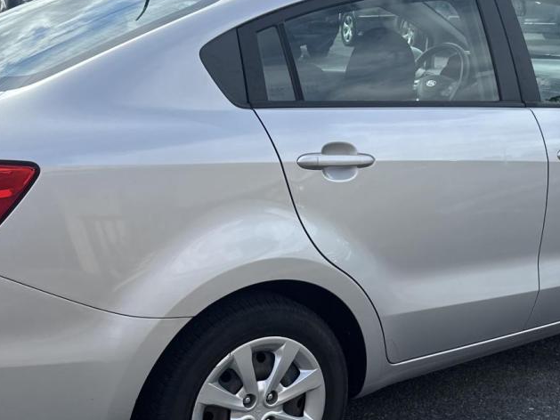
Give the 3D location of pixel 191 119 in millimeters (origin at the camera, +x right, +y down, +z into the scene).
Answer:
(-240, -245, 2798)

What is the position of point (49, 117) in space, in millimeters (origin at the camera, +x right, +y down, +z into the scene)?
(-593, -235, 2644)

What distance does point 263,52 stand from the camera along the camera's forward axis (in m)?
3.00

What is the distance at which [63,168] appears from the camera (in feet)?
8.40

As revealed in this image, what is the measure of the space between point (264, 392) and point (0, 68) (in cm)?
124

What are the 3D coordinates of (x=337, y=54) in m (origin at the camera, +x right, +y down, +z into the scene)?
(0.18, -0.47, 3.15)

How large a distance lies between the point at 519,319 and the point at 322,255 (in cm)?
100

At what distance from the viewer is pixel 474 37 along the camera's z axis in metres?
3.50

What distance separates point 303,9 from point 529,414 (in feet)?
5.72

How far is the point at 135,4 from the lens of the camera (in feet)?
11.0

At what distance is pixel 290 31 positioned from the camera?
121 inches

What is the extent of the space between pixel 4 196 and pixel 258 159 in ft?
2.32

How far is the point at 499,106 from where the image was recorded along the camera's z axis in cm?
344

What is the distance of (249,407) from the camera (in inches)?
115

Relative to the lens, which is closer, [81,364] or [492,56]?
[81,364]

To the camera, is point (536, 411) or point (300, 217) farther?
point (536, 411)

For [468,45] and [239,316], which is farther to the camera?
[468,45]

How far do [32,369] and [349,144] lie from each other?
1.12 m

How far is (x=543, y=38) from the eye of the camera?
3.67 metres

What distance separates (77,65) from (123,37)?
208 millimetres

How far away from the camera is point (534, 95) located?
140 inches
